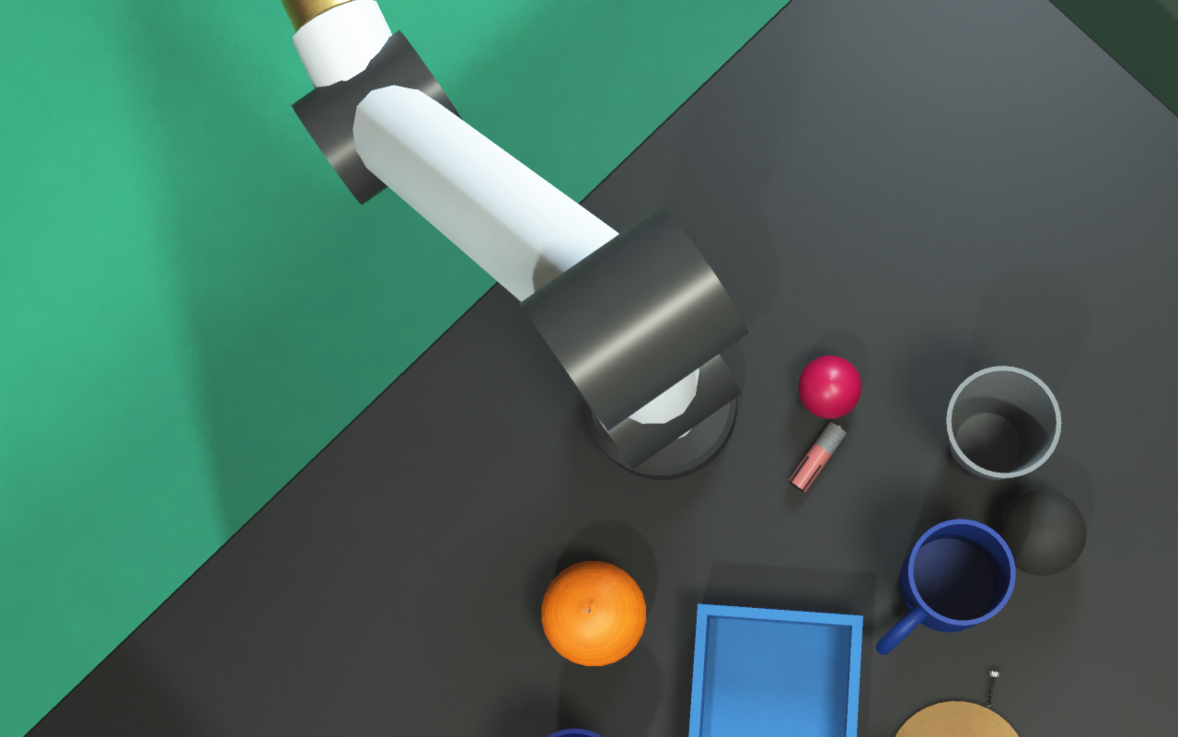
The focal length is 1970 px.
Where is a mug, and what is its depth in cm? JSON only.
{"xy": [952, 580], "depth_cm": 132.5}
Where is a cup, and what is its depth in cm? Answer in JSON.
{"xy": [1002, 424], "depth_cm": 133.9}
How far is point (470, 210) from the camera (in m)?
1.084
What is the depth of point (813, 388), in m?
1.322
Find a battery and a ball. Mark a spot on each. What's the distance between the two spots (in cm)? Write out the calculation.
Battery: at (817, 457), depth ≈ 133.8 cm
Ball: at (829, 387), depth ≈ 131.7 cm
Gap in the image plane ≈ 4.8 cm
Depth gap = 133.8 - 131.7 = 2.1 cm
Straight-line distance = sqrt(gap in the image plane^2 + depth gap^2) = sqrt(4.8^2 + 2.1^2) = 5.2 cm
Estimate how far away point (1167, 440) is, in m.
1.330
